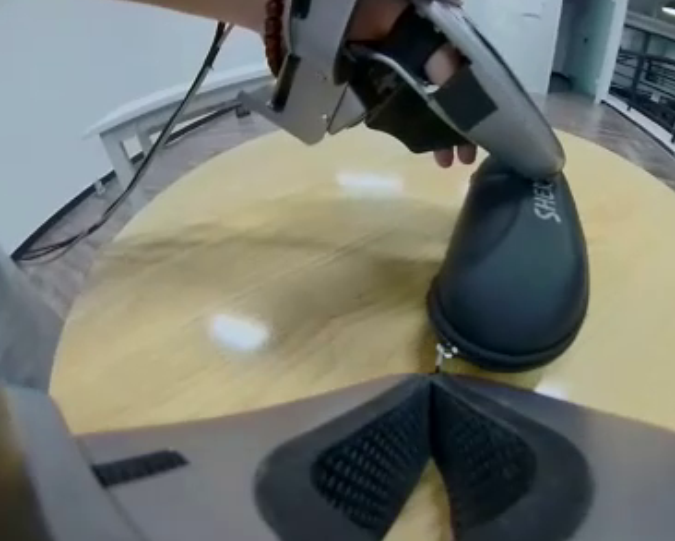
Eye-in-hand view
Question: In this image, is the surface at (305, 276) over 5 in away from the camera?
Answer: yes

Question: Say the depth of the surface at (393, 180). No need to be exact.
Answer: about 10 in

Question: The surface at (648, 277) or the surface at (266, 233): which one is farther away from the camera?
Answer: the surface at (266, 233)

